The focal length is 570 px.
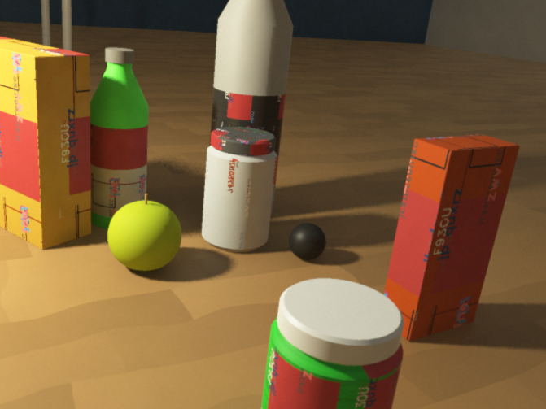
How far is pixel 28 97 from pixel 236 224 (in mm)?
238

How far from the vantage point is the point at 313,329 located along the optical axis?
0.279 metres

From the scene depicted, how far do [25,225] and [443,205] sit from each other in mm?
410

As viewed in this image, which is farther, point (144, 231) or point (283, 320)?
point (144, 231)

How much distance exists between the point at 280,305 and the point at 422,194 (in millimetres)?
202

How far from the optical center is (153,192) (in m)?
0.763

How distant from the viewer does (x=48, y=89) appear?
0.522m

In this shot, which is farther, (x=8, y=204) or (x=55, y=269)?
(x=8, y=204)

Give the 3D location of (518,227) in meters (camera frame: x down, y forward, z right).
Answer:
(0.031, 0.784, 0.330)

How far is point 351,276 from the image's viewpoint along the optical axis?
0.588 metres

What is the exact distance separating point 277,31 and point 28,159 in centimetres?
29.9

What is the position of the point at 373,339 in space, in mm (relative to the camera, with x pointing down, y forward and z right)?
(65, 277, 48)

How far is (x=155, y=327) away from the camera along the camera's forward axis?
462 millimetres

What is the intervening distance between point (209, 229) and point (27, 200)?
0.190 metres

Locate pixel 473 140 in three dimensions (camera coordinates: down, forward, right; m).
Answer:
(-0.052, 0.472, 0.164)

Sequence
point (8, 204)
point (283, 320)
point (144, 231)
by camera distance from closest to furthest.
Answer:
1. point (283, 320)
2. point (144, 231)
3. point (8, 204)

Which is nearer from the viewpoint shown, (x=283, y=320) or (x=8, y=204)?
(x=283, y=320)

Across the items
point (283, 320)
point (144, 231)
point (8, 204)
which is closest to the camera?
point (283, 320)

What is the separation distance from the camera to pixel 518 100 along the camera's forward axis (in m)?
1.995

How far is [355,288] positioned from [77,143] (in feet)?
1.189

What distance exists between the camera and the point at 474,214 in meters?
0.471

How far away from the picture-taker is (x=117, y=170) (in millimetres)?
610

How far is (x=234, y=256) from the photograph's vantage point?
0.603 meters
